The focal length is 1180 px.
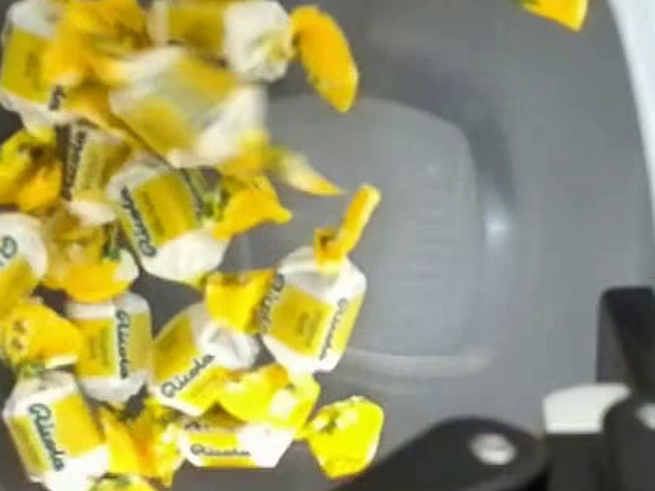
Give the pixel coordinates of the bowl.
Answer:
(419, 216)

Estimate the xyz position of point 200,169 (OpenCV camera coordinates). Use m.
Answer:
(-0.021, -0.013, 0.202)

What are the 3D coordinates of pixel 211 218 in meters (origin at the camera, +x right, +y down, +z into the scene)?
(-0.019, -0.005, 0.205)

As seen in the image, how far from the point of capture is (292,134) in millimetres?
210

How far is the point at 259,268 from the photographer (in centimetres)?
21.5

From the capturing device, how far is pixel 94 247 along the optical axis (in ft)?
0.695

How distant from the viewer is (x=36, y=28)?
0.200 m

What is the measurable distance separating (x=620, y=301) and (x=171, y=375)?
90mm

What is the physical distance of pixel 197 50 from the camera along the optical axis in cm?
19.6

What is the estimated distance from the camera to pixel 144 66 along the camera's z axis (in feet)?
0.644

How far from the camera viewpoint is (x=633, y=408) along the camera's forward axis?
12.7 centimetres

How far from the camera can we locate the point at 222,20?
191 millimetres
